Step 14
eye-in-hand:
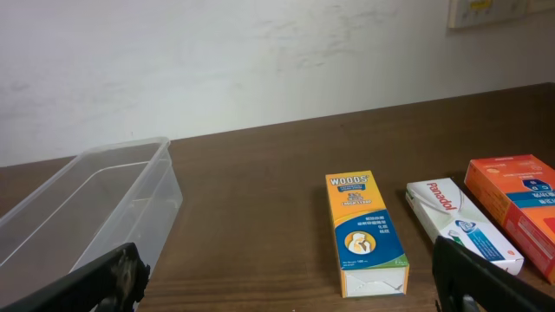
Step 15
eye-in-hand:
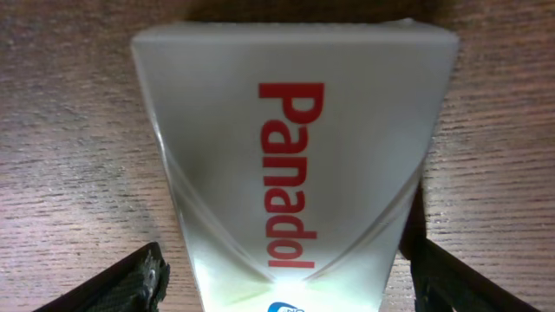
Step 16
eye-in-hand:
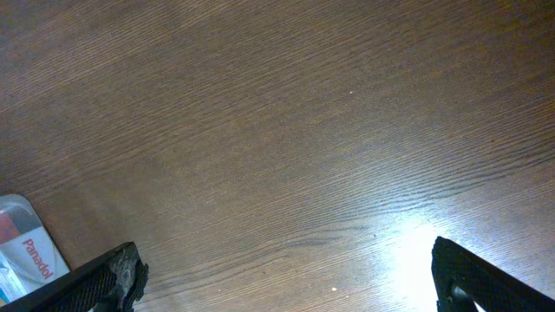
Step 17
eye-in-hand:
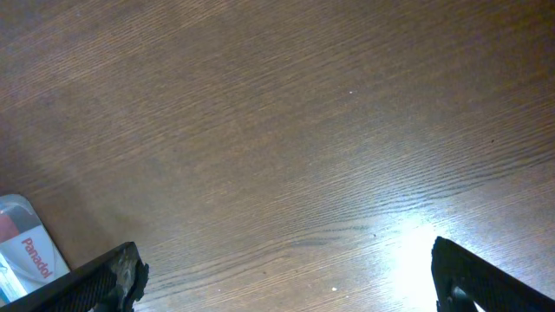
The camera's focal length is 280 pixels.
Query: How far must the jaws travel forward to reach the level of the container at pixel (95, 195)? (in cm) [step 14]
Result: 27
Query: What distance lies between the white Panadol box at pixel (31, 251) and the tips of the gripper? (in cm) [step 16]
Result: 34
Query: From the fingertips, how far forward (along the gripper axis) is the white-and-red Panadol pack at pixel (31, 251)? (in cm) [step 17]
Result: 15
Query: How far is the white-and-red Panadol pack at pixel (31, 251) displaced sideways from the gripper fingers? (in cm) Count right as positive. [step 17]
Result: -26
